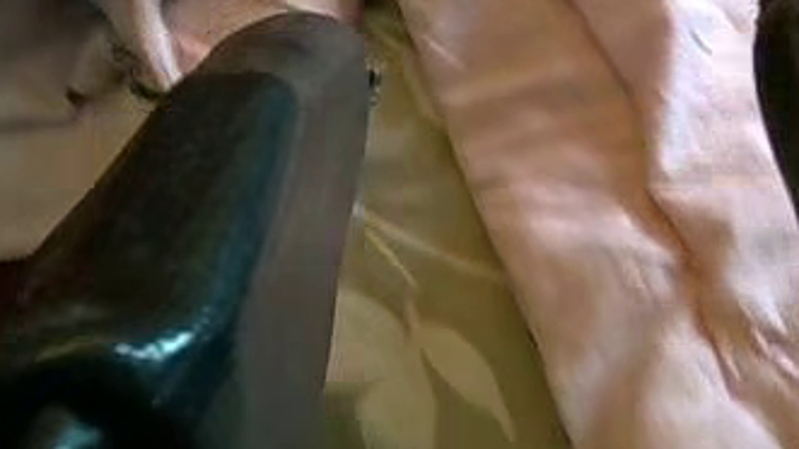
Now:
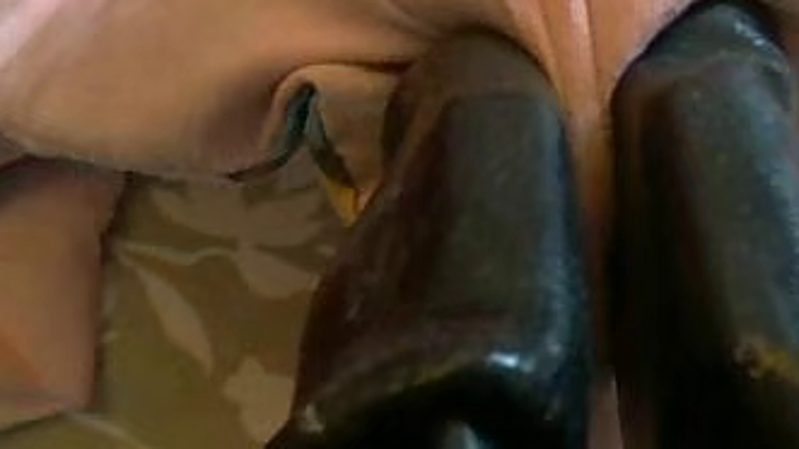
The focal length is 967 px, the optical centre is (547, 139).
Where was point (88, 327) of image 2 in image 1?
hidden
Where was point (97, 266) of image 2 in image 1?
[353, 30]
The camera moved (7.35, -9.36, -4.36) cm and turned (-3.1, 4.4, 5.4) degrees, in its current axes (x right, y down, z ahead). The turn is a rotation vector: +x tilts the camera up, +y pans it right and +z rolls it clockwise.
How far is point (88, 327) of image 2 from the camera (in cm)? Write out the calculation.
Match in image 1: hidden, so can't triangulate
Estimated depth ~ 35.1 cm
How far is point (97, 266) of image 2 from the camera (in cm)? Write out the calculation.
Match in image 1: (353, 30)
Lens distortion: small
Corrected for the turn = (353, 30) rotated by (3.1, -4.4, -5.4) degrees = (261, -3)
Parallax in y = -3 - 266 = -269 px
Pixels from centre = -3 - 139 = -142 px
Depth = (focal length * move down - pixels from centre * move ahead) / parallax = (967 * (-9.36) - (-142) * (-4.36)) / (-269) = (-9051.12 - 619.12) / (-269) = -9670.24 / (-269) = 35.9 cm
